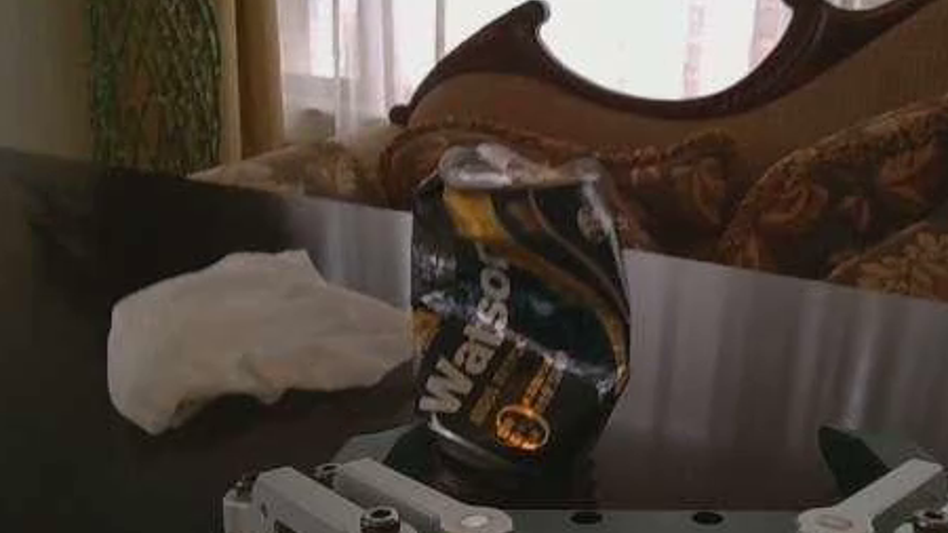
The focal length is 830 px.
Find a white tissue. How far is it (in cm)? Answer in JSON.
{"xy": [255, 327], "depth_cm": 30.7}
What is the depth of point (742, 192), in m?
1.480
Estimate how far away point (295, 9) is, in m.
2.638
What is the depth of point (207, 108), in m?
2.073
